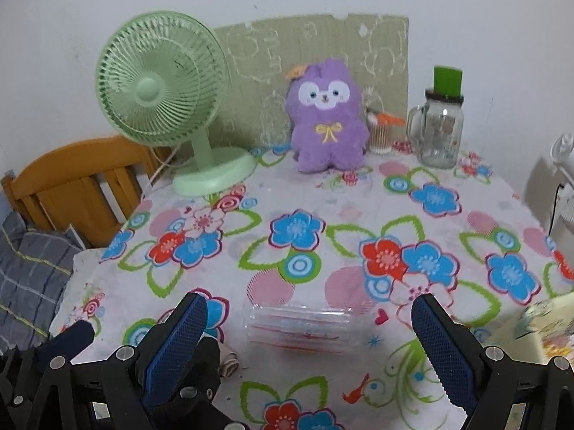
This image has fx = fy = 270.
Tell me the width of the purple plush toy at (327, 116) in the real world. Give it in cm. 13.0 centimeters
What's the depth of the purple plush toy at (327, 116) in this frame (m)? 0.438 meters
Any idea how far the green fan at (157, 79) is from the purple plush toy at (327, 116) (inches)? 11.0 inches
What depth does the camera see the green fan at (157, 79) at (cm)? 28.5 centimeters
